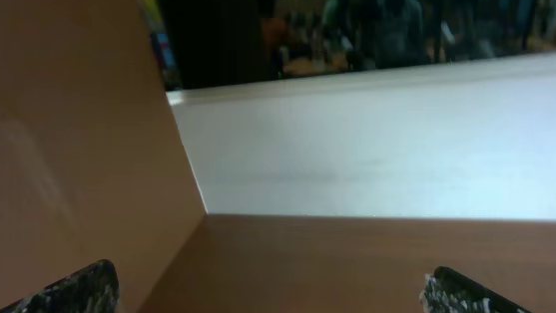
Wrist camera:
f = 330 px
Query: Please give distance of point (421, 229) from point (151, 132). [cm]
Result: ~73 centimetres
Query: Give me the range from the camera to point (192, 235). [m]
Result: ~0.95 metres
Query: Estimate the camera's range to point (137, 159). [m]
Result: ~0.75 metres
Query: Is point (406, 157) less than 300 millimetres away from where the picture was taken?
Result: no
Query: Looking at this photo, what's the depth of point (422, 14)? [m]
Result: ~2.06 metres
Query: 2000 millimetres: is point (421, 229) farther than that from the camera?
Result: no
